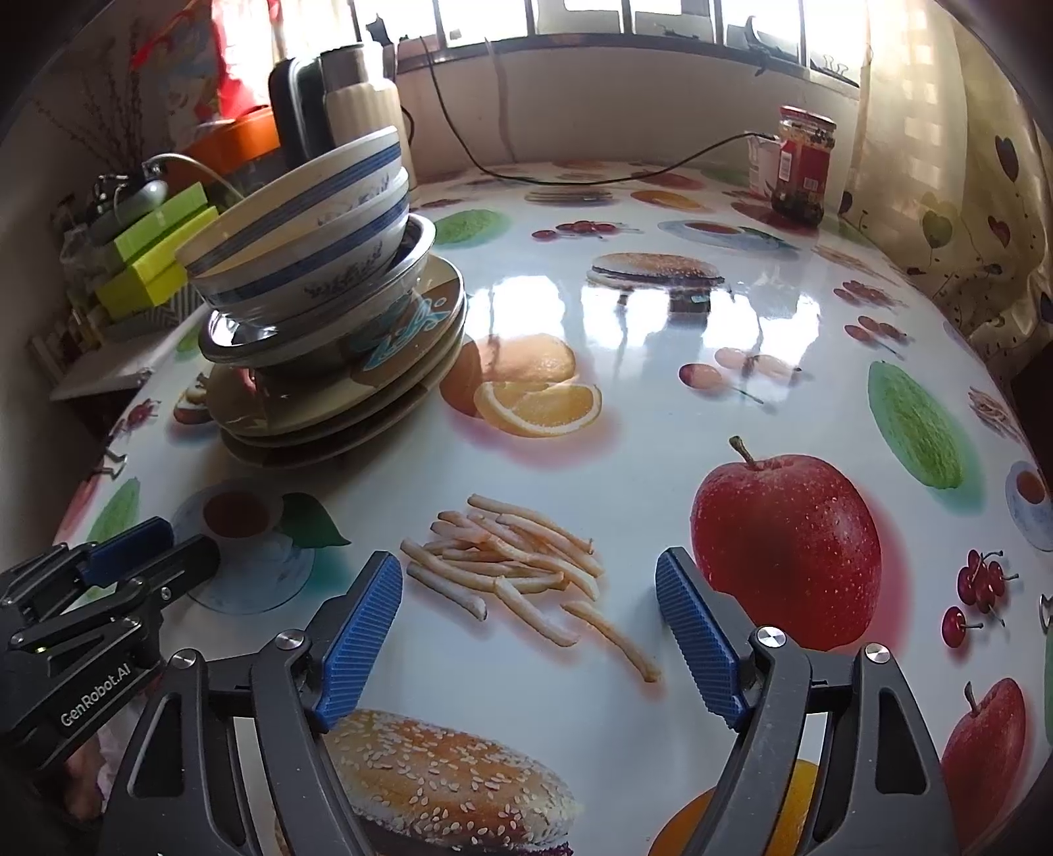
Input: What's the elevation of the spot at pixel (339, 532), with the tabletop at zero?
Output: Around 0.0 cm.
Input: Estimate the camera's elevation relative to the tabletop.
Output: Around 12.3 cm.
